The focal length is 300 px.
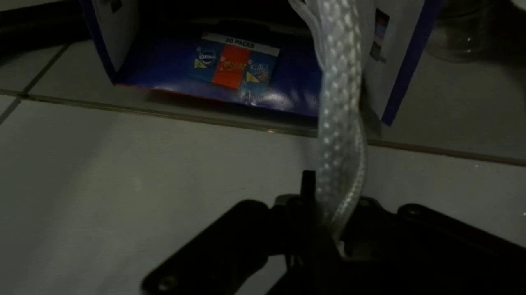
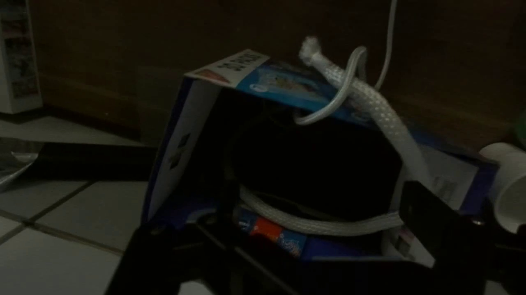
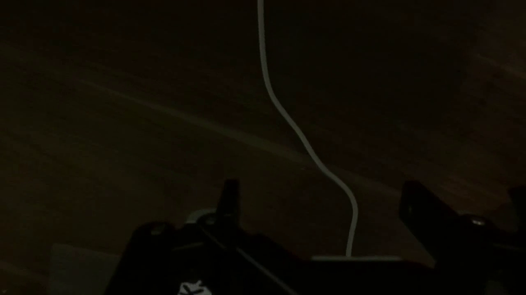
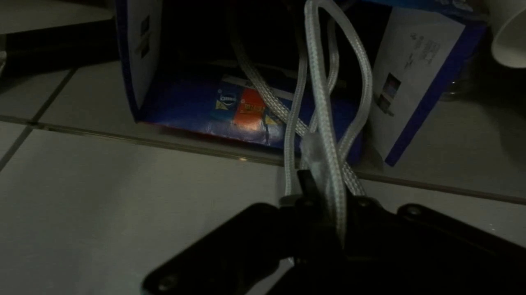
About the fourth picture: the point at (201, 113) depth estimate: 0.311 m
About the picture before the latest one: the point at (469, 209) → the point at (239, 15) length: 0.346 m
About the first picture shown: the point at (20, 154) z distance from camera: 0.288 m
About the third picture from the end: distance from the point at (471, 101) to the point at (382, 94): 0.114 m
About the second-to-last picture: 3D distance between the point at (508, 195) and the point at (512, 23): 0.190 m
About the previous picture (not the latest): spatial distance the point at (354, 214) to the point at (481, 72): 0.209 m
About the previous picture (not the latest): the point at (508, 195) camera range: 0.348 m
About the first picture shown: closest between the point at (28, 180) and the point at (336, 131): The point at (336, 131)
